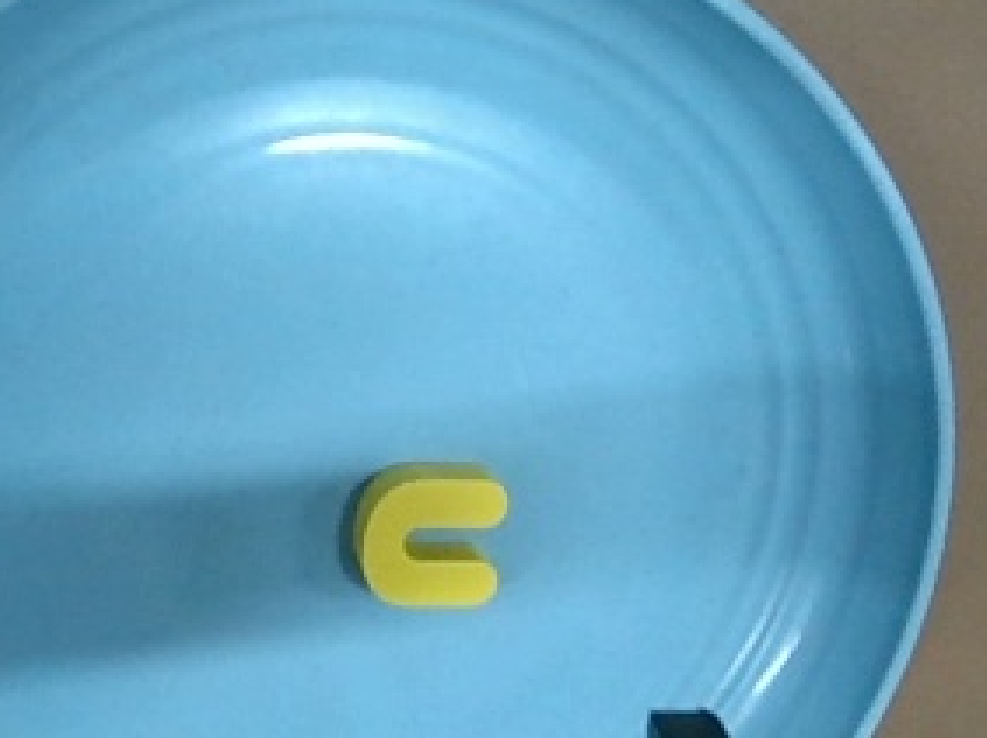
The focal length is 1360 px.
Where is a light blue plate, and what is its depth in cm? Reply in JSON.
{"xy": [19, 267], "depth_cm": 20.8}
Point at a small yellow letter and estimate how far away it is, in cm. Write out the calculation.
Pixel: (390, 543)
Endpoints: (430, 463), (430, 606)
Apparent size = 606 - 463 = 143 px
Real size ≈ 2.4 cm
Depth = focal length * real size / apparent size = 1360 * 2.4 / 143 = 22.8 cm
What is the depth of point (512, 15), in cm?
20.8
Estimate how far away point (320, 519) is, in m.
0.227
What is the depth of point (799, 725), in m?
0.235
